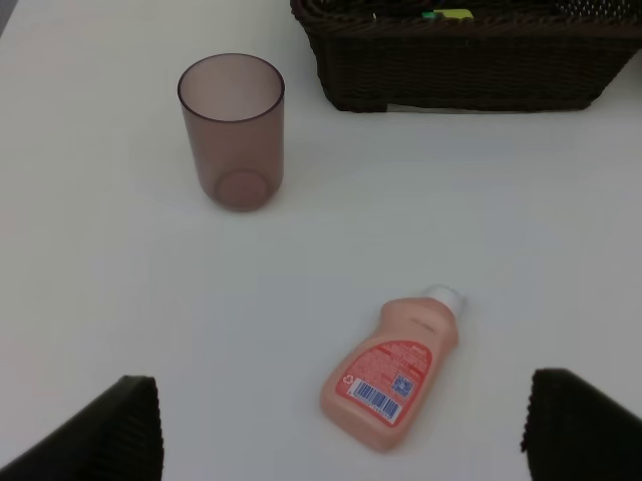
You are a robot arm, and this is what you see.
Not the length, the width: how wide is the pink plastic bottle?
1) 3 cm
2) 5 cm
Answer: 2) 5 cm
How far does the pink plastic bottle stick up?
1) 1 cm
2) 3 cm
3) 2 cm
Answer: 2) 3 cm
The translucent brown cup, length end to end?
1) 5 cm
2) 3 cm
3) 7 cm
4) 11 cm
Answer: 4) 11 cm
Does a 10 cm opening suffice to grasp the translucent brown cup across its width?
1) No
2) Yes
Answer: 2) Yes
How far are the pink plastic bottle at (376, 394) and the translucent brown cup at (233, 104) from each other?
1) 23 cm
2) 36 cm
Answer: 1) 23 cm
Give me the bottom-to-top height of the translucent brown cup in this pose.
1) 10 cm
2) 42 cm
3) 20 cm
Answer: 1) 10 cm
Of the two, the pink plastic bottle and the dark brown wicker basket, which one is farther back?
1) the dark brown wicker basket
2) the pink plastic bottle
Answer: 1) the dark brown wicker basket
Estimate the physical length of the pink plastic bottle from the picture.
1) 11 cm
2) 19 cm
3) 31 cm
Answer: 1) 11 cm
